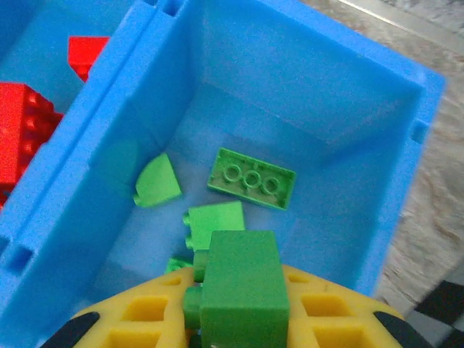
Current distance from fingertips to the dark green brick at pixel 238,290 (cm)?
About 2.9 centimetres.
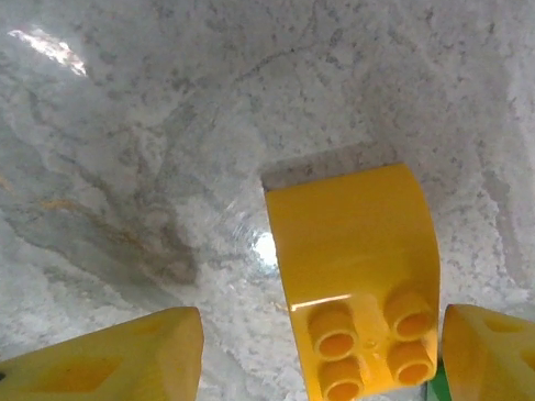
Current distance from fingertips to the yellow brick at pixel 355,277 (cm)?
About 1.9 centimetres.
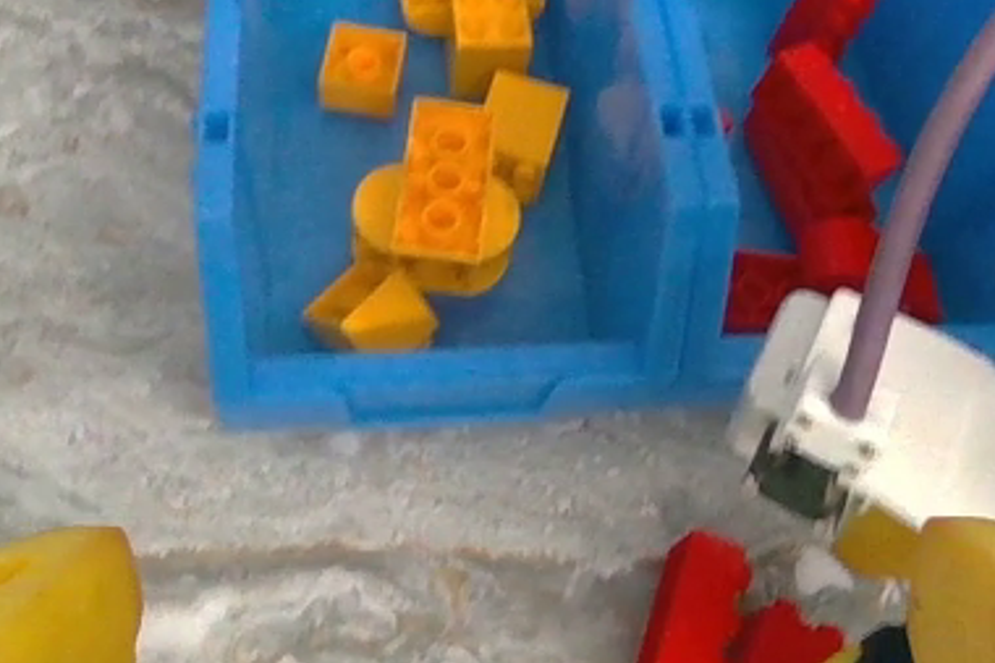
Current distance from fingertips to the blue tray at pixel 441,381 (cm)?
About 24.3 centimetres.
